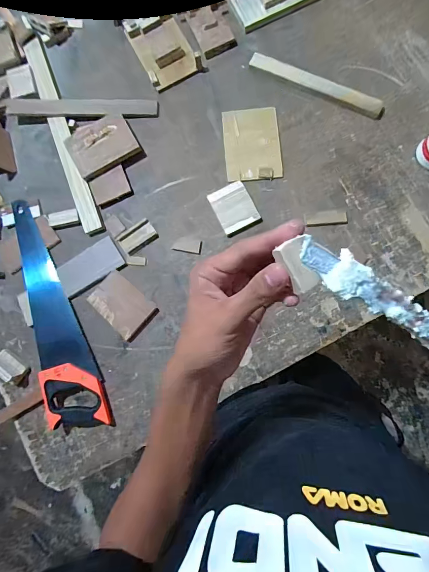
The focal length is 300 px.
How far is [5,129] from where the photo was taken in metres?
0.721

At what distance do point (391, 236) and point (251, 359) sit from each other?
40.9 cm

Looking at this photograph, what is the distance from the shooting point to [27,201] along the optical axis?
2.324 feet

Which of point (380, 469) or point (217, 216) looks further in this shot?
point (217, 216)

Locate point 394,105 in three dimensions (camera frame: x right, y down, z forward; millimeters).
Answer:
(417, -417, 701)

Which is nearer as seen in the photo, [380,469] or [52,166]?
[380,469]

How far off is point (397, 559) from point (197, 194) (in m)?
0.640

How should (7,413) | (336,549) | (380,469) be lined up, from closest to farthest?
(336,549), (380,469), (7,413)

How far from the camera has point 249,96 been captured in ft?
2.341

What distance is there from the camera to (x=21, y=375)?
2.234ft

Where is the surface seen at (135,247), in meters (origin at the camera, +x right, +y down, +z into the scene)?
(-0.178, -0.086, 0.684)

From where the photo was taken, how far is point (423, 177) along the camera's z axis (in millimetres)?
671

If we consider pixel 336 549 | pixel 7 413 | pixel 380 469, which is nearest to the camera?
pixel 336 549

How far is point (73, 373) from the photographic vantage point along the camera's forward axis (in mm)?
634

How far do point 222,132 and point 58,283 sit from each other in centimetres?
51.3

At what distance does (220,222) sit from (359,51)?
551 millimetres

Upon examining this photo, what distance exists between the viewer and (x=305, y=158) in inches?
27.46

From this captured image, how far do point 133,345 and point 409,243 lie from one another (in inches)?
25.40

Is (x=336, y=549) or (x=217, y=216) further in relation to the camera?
(x=217, y=216)

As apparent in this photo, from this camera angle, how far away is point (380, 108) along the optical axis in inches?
26.65

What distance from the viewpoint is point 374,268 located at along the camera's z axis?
26.13 inches

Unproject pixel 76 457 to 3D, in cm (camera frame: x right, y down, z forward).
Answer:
(-30.2, 37.3, 66.2)

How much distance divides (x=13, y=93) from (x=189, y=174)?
18.52 inches
